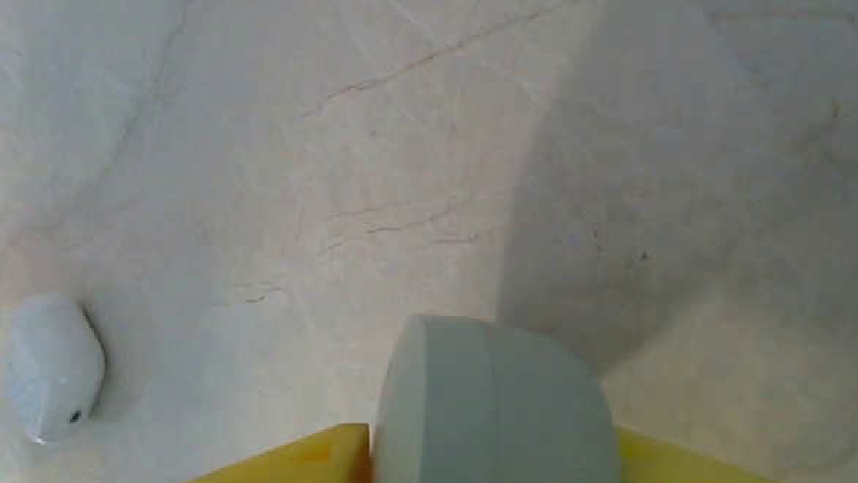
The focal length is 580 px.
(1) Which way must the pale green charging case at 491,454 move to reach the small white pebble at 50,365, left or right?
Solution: Left.
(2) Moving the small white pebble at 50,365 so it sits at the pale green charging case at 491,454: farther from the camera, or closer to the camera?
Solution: Closer.
